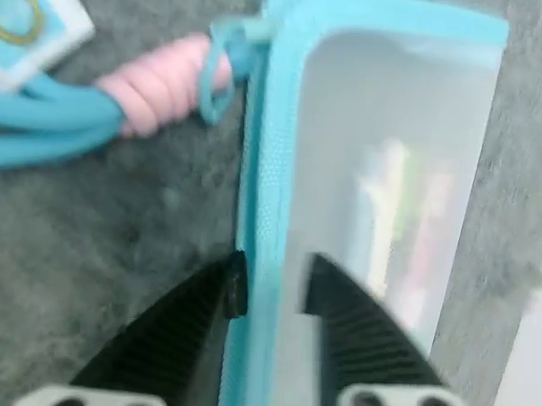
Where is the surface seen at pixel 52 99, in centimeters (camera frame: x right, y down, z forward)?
(-4.6, -2.2, 8.7)

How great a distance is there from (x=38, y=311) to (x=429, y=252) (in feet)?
0.639

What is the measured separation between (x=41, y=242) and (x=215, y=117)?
5.4 cm

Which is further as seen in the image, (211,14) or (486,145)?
(486,145)

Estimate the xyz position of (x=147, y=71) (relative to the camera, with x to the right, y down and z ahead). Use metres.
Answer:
(-0.029, -0.031, 0.097)

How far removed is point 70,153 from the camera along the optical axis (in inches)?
3.62

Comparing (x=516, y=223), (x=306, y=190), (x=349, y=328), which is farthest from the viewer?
(x=516, y=223)

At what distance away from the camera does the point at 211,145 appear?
11.9 centimetres

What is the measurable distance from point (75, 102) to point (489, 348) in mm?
420

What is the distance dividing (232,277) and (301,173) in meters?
0.045

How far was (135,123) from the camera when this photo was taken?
3.77 inches

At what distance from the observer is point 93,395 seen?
7.3cm

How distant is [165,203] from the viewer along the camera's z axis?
116 mm

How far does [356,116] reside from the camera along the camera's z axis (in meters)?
0.150

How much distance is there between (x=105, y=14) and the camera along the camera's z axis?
9.2 cm

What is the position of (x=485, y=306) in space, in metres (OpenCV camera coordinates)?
(0.177, 0.086, 0.337)

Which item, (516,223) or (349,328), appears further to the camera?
(516,223)

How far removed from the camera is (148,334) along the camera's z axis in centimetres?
9.2

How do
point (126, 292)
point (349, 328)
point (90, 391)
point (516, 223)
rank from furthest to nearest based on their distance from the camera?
point (516, 223) > point (126, 292) > point (349, 328) > point (90, 391)

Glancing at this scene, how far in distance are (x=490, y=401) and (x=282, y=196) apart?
1.555 ft

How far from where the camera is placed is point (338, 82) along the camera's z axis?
0.454 feet

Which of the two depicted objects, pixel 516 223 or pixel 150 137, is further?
pixel 516 223

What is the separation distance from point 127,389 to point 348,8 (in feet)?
0.386
